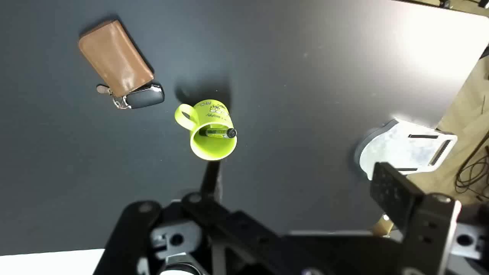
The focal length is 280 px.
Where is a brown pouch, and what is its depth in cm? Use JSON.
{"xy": [107, 49], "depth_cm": 46.5}
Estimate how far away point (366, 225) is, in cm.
95.9
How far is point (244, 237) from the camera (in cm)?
8.5
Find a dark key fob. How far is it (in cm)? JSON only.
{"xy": [148, 96], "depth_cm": 53.5}
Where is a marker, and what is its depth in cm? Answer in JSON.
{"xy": [224, 133], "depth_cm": 52.3}
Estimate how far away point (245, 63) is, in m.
0.55
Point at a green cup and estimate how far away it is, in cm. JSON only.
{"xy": [208, 114], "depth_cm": 53.2}
